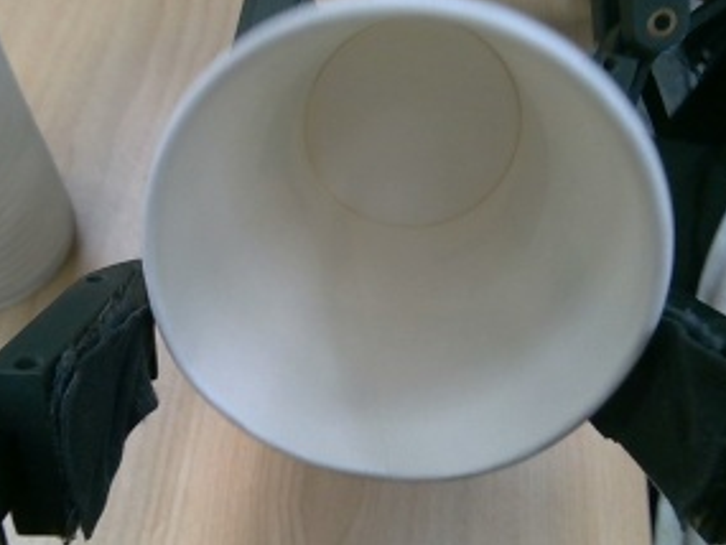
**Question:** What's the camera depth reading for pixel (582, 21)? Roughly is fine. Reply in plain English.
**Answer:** Looks like 33 cm.

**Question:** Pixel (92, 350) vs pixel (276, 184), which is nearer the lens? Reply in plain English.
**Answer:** The nearer one is pixel (92, 350).

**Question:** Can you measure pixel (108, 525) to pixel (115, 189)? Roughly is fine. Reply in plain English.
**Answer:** Best guess: 13 cm.

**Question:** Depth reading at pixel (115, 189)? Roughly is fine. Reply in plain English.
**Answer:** About 22 cm.

